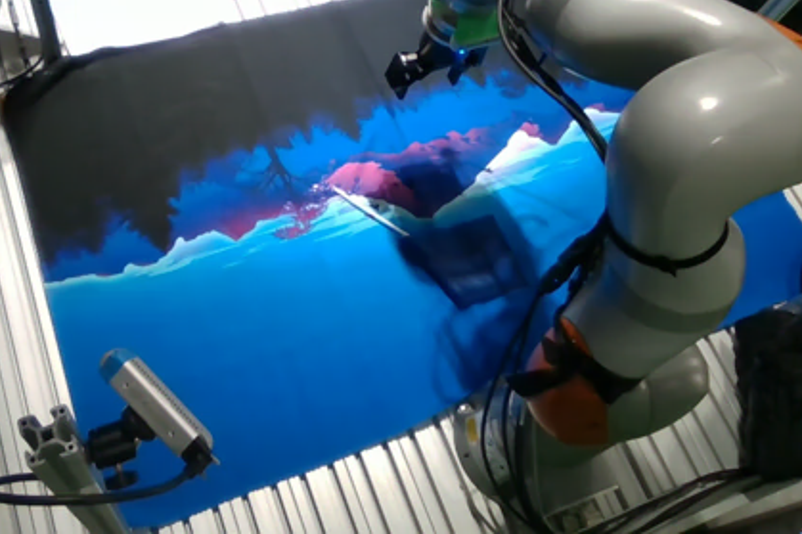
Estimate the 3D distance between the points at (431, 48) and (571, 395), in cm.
51.2
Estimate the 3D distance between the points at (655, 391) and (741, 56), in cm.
40.0
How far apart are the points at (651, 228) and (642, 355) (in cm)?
18.7
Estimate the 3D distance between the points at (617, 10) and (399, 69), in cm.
45.2
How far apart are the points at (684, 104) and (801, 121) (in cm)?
9.3
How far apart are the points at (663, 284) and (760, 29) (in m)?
0.248
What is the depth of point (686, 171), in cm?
70.8
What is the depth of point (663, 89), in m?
0.734
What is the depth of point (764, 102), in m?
0.706
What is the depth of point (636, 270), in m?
0.843
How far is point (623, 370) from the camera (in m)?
0.906
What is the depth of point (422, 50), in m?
1.237
